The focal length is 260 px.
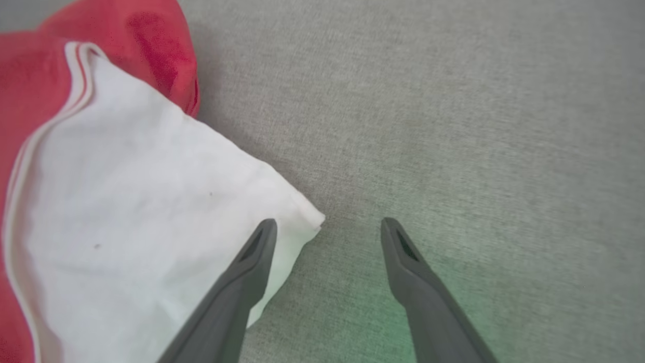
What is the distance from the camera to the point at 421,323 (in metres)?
0.07

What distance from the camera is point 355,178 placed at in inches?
5.42

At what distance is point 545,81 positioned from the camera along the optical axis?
0.15 meters

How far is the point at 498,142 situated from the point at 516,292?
0.08 meters

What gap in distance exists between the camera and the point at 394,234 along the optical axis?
0.09 metres

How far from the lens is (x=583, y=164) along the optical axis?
131 mm

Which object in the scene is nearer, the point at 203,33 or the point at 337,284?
the point at 337,284

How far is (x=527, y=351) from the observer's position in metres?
0.11

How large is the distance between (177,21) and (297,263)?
138 millimetres

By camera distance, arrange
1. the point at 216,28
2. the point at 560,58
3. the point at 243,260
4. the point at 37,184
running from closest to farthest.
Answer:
the point at 243,260 < the point at 37,184 < the point at 560,58 < the point at 216,28

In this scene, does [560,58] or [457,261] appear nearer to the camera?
[457,261]

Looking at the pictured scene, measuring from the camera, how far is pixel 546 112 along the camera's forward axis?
14.1 cm

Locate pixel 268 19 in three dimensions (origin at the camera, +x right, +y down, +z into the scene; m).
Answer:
(-0.039, -0.118, 0.185)

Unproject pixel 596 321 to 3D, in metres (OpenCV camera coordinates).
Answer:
(0.125, 0.064, 0.111)

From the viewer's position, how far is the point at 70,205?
11.4cm

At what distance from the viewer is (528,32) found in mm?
164

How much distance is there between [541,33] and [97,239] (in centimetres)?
28.3

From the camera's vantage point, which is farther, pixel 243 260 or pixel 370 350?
pixel 370 350

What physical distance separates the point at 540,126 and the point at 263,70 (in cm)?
16.7

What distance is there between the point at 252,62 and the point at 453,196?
0.15 m

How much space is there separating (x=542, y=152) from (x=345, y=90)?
0.11 meters

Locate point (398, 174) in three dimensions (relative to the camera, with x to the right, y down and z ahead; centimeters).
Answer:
(4.0, -0.4, 13.6)

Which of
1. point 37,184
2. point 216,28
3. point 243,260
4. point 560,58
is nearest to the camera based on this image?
point 243,260
